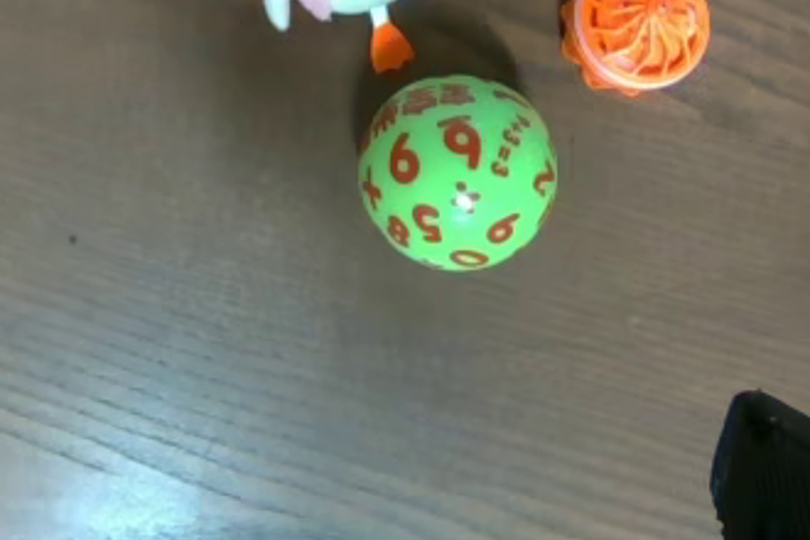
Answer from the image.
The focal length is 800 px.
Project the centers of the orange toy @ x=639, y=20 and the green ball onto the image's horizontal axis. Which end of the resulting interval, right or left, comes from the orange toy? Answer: right
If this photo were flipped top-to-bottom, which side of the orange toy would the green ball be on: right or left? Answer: left
